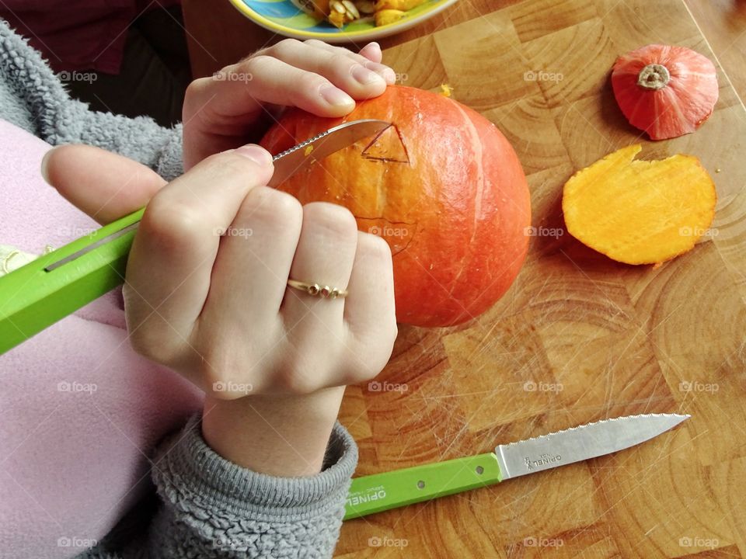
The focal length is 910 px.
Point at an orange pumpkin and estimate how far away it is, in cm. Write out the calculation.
Location: (425, 198)
Edges: (290, 112), (511, 282)
Size in the image = √((511 - 290)² + (282 - 112)²) = 279 px
Physical size ≈ 12.4 cm
Depth = focal length × physical size / size in the image = 910 × 12.4 / 279 = 40.4 cm
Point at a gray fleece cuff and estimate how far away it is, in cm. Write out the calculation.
Location: (248, 485)
Edges: (153, 473), (347, 488)
Size in the image = √((347 - 153)² + (488 - 473)²) = 195 px
Physical size ≈ 8.1 cm
Depth = focal length × physical size / size in the image = 910 × 8.1 / 195 = 37.8 cm
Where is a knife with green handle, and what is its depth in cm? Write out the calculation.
Location: (503, 463)
Edges: (346, 502), (687, 416)
Size in the image = √((687 - 346)² + (502 - 416)²) = 352 px
Physical size ≈ 17.7 cm
Depth = focal length × physical size / size in the image = 910 × 17.7 / 352 = 45.8 cm
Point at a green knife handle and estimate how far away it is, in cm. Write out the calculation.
Location: (419, 484)
Edges: (347, 501), (498, 466)
Size in the image = √((498 - 347)² + (501 - 466)²) = 155 px
Physical size ≈ 7.8 cm
Depth = focal length × physical size / size in the image = 910 × 7.8 / 155 = 45.8 cm
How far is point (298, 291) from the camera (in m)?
0.328
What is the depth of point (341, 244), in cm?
32.7
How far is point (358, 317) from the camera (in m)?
0.344
